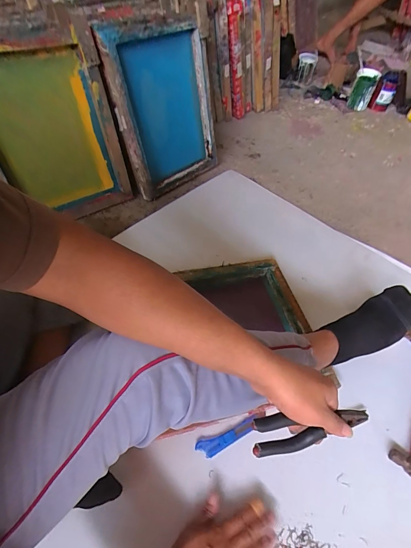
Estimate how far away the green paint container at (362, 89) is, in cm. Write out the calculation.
Edges: (372, 68), (353, 110)
True size across the line of sight ~ 22.0 cm
Size in pixels = sqrt((372 - 353)**2 + (110 - 68)**2) = 46 px
Focal length ~ 290 px
Distance = focal length * true size / size in pixels = 290 * 22.0 / 46 = 138.7 cm
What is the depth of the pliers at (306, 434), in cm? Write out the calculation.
Edges: (256, 431), (368, 415)
True size across the line of sight ~ 14.2 cm
Size in pixels = sqrt((368 - 256)**2 + (431 - 415)**2) = 113 px
Distance = focal length * true size / size in pixels = 290 * 14.2 / 113 = 36.4 cm
